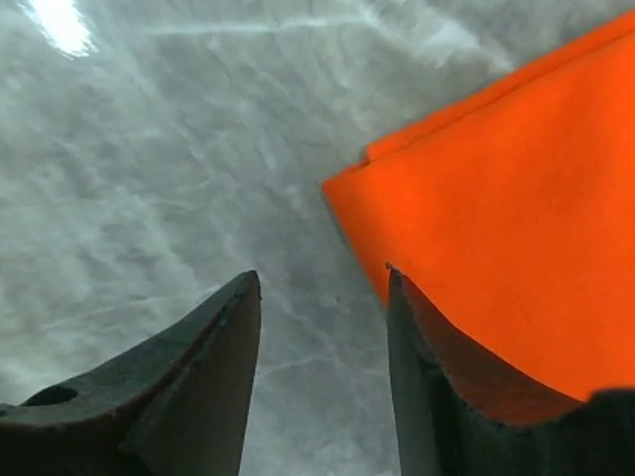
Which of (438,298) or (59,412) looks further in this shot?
(438,298)

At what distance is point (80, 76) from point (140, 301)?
67 mm

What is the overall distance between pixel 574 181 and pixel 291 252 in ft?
0.28

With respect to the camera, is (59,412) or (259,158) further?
(259,158)

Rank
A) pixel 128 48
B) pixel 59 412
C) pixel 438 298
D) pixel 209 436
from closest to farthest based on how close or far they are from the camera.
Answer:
pixel 59 412, pixel 209 436, pixel 128 48, pixel 438 298

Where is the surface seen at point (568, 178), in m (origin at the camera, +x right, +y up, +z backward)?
(0.071, 0.017, -0.168)

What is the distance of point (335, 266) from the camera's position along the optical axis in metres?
0.18

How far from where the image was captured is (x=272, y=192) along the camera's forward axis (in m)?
0.17

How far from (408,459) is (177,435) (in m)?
0.04

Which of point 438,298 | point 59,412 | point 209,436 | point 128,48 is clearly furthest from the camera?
point 438,298

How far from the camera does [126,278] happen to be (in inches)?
7.10

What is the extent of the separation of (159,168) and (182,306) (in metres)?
0.04

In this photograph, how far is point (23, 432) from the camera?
1.77 inches

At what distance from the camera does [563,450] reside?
0.04 meters

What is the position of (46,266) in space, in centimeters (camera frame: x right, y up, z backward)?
(-7.8, -0.8, -17.7)

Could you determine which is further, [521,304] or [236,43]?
[521,304]

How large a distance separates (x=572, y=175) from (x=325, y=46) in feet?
0.26

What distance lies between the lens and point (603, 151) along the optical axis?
0.544ft

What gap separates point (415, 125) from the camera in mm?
171

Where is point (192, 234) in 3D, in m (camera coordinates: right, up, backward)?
(-0.036, 0.001, -0.177)

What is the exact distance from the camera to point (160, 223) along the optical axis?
175 millimetres

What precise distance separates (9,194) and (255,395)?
0.312 feet

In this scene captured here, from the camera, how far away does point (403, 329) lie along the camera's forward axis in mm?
110
